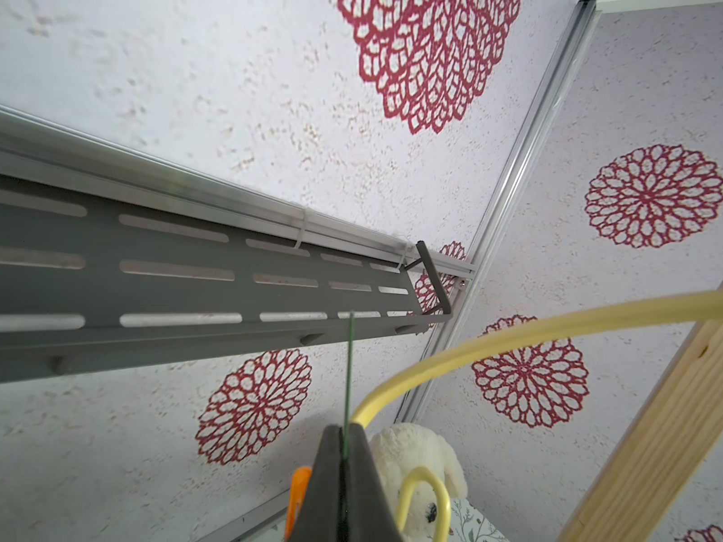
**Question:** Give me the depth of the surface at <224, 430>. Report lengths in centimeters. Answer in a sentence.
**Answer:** Seen from the camera, the surface at <224, 430> lies at a depth of 36.1 cm.

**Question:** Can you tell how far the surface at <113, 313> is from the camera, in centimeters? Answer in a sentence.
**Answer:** From where the picture was taken, the surface at <113, 313> is about 14.8 cm away.

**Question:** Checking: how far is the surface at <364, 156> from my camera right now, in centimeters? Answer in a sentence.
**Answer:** From the viewpoint of this photo, the surface at <364, 156> is 36.8 cm away.

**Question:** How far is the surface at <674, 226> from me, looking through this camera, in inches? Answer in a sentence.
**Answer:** The depth of the surface at <674, 226> is 20.6 in.

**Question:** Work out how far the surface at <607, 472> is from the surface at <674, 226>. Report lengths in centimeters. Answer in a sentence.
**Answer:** The 3D distance between the surface at <607, 472> and the surface at <674, 226> comes to 43.4 cm.

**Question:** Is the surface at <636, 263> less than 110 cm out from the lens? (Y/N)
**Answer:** Y

